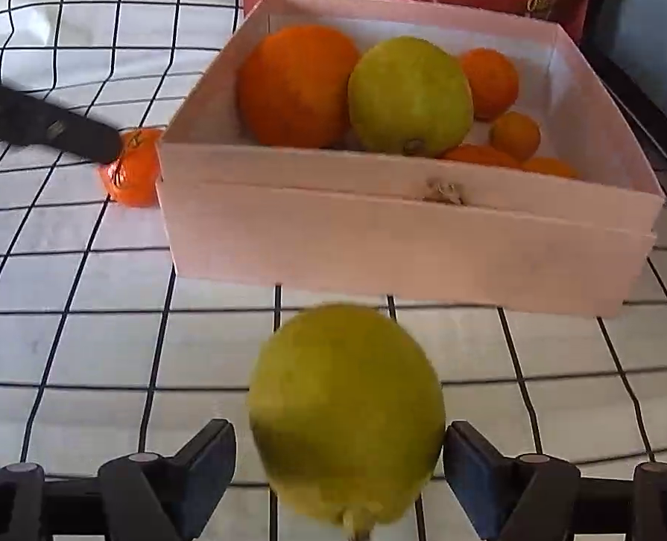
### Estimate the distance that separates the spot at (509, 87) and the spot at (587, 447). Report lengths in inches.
9.2

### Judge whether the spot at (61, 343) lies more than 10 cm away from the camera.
Yes.

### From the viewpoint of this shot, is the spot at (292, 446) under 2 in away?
No.

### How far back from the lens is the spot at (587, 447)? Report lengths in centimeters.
18.7

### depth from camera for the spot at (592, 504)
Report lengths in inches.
3.1

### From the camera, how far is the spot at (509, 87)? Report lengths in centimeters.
33.0

